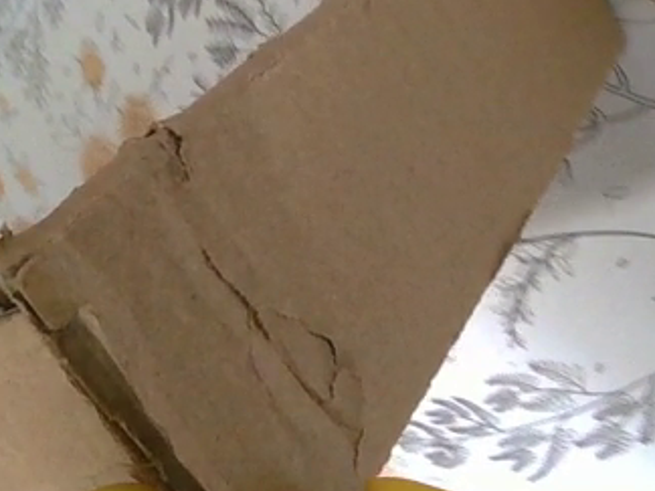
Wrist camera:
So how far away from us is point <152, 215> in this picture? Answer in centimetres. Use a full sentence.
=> Relative to the camera, point <152, 215> sits at a depth of 9.3 cm.
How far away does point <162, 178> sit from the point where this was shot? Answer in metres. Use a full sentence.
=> Point <162, 178> sits 0.095 m from the camera.
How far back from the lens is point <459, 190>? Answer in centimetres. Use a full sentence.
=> Point <459, 190> has a depth from the camera of 13.1 cm.
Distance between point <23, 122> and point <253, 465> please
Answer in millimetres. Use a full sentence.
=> The direct distance between point <23, 122> and point <253, 465> works out to 344 mm.
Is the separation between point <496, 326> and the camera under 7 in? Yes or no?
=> no
